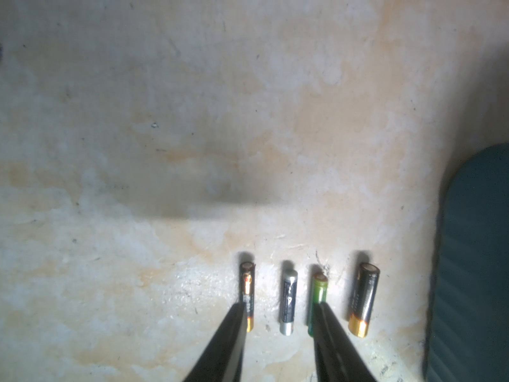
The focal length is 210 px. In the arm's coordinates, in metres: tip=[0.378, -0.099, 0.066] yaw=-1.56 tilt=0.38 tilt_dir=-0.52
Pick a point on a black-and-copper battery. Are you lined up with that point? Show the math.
Black-and-copper battery: at (368, 273)
Going straight down, the gripper lands at: (270, 259)
Offset right in the image ~ 0.067 m
Offset up in the image ~ -0.011 m
Image right, in the arm's axes = (cos(yaw), sin(yaw)) = (cos(-1.56), sin(-1.56)) = (0.011, -1.000)
Image up, in the arm's axes = (-sin(yaw), cos(yaw)) = (1.000, 0.011)
Move = offset right * image right + offset up * image up = 0.067 * (0.011, -1.000) + (-0.011) * (1.000, 0.011) = (-0.010, -0.067) m
New position = tip + move = (0.378, -0.099) + (-0.010, -0.067) = (0.368, -0.166) m
Distance to move = sqrt((-0.010)**2 + (-0.067)**2) = 0.068 m
Lined up (within 0.02 m)? 0.068 >= 0.02, so no
